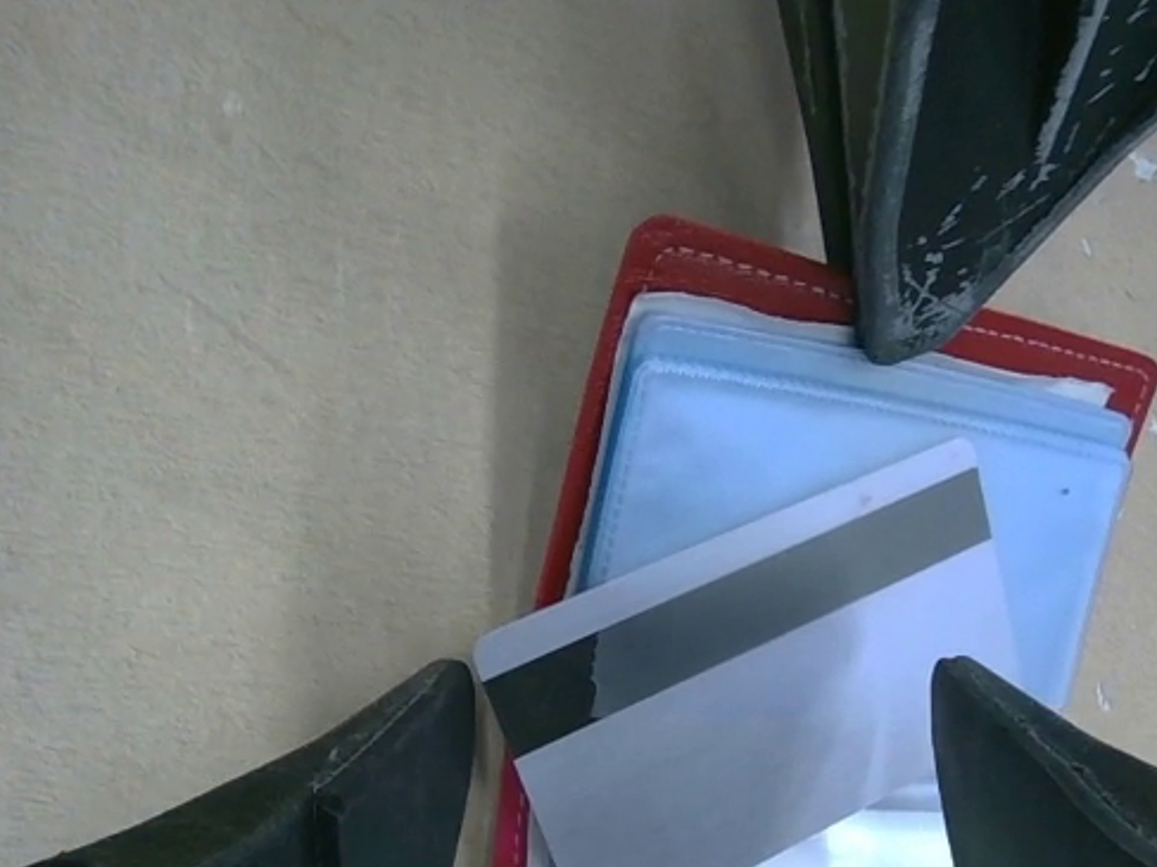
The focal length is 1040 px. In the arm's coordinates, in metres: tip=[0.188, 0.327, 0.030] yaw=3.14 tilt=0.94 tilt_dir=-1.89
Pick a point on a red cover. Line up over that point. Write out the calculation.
Red cover: at (694, 260)
Where the gripper would land: (686, 674)
Offset right in the picture ~ -0.003 m
Offset up in the picture ~ 0.058 m
Picture right, in the arm's axes = (cos(yaw), sin(yaw)) = (cos(3.14), sin(3.14)) = (-1.000, 0.002)
Picture up, in the arm's axes = (-sin(yaw), cos(yaw)) = (-0.002, -1.000)
Move = offset right * picture right + offset up * picture up = -0.003 * (-1.000, 0.002) + 0.058 * (-0.002, -1.000) = (0.003, -0.058) m
New position = tip + move = (0.188, 0.327) + (0.003, -0.058) = (0.191, 0.269) m
Distance to move = sqrt(0.003**2 + (-0.058)**2) = 0.058 m
Lined up already (within 0.02 m)? 0.058 >= 0.02, so no
